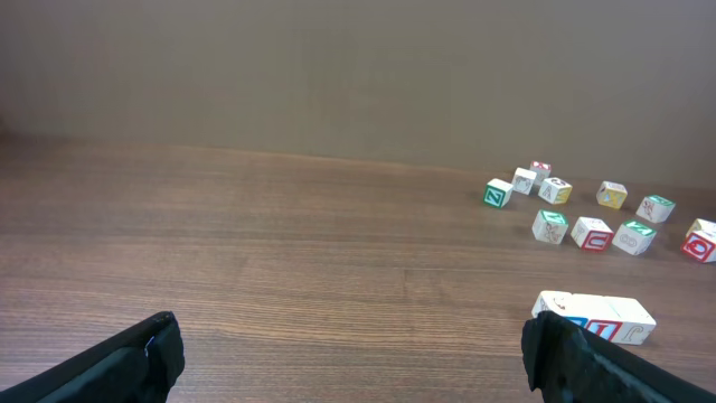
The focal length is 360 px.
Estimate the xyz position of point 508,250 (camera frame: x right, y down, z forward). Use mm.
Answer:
(177, 57, 433)

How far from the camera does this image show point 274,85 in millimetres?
554

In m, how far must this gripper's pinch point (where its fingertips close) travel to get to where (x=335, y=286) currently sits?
0.259

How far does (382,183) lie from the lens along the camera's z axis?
1.805 feet

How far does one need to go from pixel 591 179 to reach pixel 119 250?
0.722m

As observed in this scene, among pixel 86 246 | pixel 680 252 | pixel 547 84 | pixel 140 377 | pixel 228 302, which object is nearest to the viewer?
pixel 140 377

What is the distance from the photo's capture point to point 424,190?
21.33 inches

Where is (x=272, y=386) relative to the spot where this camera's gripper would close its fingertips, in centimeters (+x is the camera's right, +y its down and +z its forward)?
(-6.1, 9.6, 15.9)

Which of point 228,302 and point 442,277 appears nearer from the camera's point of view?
point 228,302

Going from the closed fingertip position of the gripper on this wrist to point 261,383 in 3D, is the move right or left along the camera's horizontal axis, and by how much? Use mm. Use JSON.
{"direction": "left", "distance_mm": 69}

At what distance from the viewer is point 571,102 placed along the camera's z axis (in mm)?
587

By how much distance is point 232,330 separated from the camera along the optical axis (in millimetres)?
293

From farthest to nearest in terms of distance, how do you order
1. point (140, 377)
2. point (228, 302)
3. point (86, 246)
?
point (86, 246)
point (228, 302)
point (140, 377)

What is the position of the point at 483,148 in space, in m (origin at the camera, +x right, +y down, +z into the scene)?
(0.212, -0.093, 0.622)

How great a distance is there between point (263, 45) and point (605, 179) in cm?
63.5

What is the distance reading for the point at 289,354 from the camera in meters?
0.279

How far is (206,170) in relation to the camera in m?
0.528

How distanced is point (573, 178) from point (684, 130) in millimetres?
196

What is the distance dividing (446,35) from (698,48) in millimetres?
393

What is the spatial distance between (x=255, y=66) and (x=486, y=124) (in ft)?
1.235

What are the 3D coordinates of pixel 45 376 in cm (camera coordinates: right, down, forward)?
(-5.3, 3.0, 6.1)

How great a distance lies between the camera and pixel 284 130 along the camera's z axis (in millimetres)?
590

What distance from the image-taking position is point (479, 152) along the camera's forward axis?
625 millimetres

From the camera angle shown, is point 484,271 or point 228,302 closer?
point 228,302

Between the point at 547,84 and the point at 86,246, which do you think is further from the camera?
the point at 547,84

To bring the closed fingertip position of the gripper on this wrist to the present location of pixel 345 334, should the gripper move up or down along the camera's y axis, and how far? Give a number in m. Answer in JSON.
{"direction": "down", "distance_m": 0.076}

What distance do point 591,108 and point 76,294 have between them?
72.4cm
